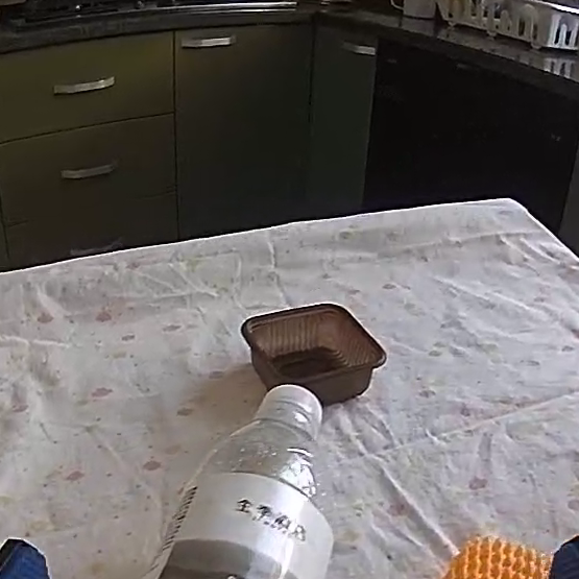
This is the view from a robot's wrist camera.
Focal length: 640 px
Is a finger opening of 10cm too small for the brown tray at (316, 350)?
No.

Going by the photo, to move the brown tray at (316, 350) to where the dish rack at (543, 24) is, would you go right or left?
Right.

Which direction, right or left, would a robot push the dish rack at (543, 24) to get it to the label?
Left.

The label is fixed. To meet it, should the dish rack at (543, 24) go farther from the camera or closer to the camera? Reply with one of those two words.
Closer.

Toward the label: does the brown tray at (316, 350) go closer to the camera or farther from the camera?
Closer.

